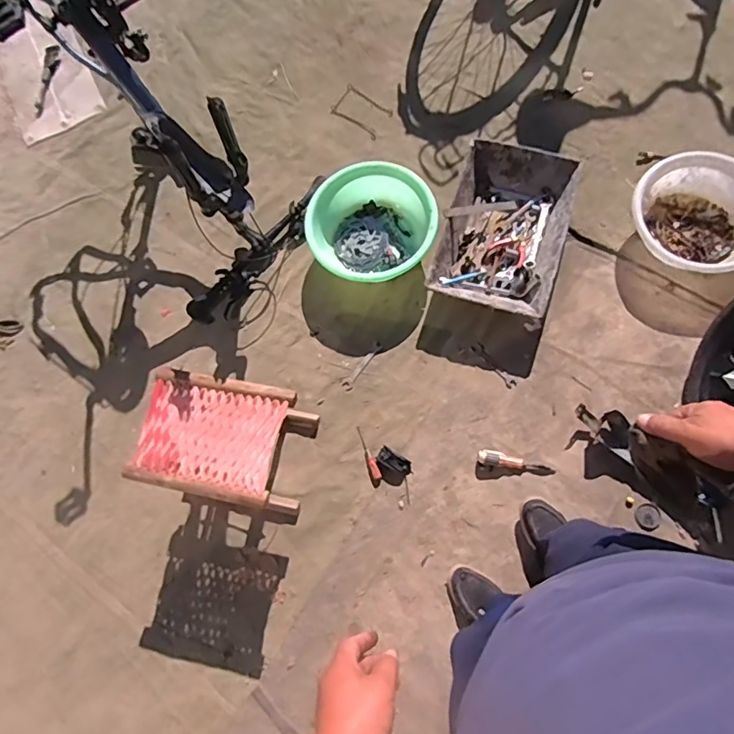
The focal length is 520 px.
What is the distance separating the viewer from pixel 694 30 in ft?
5.060

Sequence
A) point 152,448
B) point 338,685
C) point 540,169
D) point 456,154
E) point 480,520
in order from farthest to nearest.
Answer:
point 456,154 → point 540,169 → point 480,520 → point 152,448 → point 338,685

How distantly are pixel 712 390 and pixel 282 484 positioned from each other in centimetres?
105.9

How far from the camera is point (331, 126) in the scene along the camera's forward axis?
160.2 centimetres

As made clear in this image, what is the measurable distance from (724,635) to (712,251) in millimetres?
1396

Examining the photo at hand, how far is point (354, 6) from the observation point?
1682mm

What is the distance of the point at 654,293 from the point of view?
1350 mm

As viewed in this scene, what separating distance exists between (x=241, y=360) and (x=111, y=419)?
385mm

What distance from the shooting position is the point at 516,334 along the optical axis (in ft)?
4.411

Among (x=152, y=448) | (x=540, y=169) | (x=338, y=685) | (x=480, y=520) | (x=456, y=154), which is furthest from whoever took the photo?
(x=456, y=154)

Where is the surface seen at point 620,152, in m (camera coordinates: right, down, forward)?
(0.734, -0.620, 1.484)

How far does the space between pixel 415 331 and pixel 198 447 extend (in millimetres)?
644

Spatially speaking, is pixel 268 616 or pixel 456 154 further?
pixel 456 154

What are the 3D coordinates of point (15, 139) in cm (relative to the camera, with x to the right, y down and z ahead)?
(-111.1, -72.1, 166.0)

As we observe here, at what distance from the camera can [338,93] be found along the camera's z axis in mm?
1630

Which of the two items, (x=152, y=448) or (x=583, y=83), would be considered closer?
(x=152, y=448)

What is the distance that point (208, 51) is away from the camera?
1.694 metres

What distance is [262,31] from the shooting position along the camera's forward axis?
1710 millimetres

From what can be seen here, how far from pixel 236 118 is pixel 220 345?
28.76 inches

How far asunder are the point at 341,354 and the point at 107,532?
0.763 m

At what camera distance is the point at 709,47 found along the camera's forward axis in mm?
1532

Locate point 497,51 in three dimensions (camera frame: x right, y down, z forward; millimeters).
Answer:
(406, -982, 1602)

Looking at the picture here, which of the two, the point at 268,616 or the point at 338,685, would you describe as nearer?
the point at 338,685
